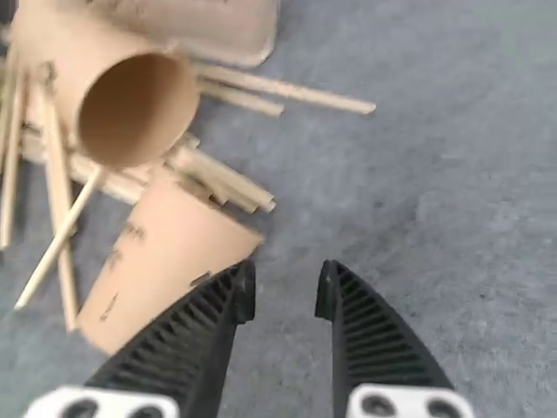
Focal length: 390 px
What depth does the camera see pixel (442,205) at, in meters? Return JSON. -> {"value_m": 0.293}
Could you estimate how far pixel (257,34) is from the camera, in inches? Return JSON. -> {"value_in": 10.3}
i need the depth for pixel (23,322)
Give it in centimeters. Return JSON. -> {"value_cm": 23.1}
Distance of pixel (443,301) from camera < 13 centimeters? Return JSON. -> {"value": false}
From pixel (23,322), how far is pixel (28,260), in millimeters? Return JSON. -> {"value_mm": 36}
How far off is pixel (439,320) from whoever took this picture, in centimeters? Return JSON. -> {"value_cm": 27.6}
